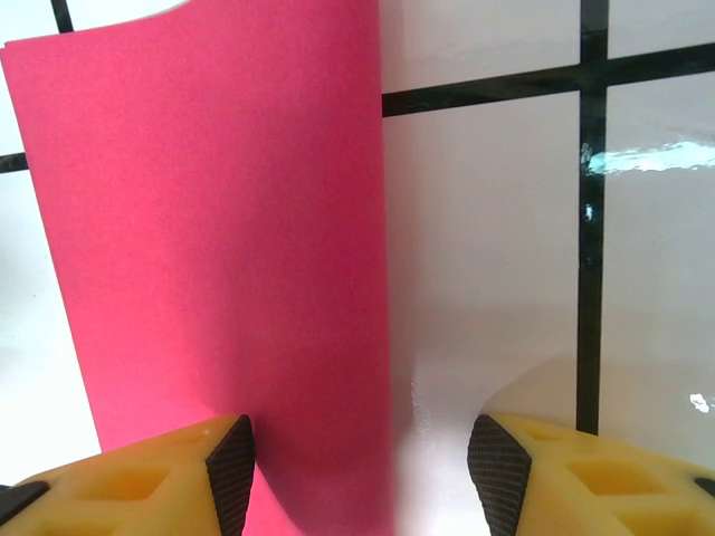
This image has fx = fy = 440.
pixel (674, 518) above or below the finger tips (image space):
below
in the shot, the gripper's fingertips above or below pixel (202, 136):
below
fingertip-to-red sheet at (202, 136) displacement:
left: 3 centimeters, up: 6 centimeters, forward: 2 centimeters
